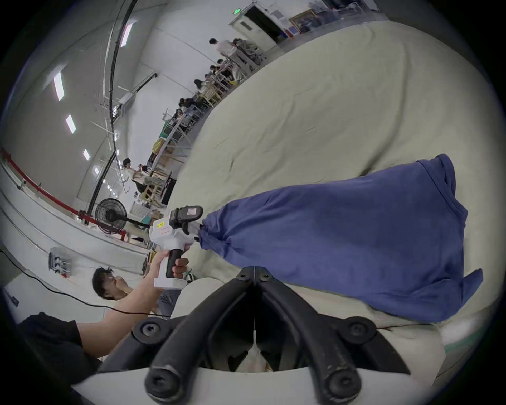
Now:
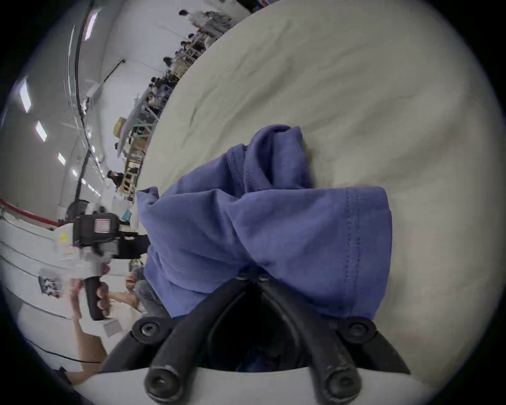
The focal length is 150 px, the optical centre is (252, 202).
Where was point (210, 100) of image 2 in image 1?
[243, 158]
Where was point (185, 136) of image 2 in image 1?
[227, 177]
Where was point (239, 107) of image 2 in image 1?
[260, 173]
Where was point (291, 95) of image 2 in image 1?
[280, 175]
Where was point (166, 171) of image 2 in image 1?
[211, 195]
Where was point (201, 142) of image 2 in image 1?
[239, 185]
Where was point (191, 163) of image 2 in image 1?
[232, 195]
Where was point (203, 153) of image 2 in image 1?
[240, 192]
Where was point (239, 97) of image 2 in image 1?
[260, 166]
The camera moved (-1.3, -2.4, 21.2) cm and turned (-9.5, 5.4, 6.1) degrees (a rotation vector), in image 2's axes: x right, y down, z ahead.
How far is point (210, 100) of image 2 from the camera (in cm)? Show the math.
In image 1: (243, 158)
Lens distortion: too large to triangulate
Depth ≈ 23.1 cm
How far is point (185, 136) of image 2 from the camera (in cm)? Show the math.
In image 1: (227, 177)
Lens distortion: too large to triangulate
Depth ≈ 26.5 cm
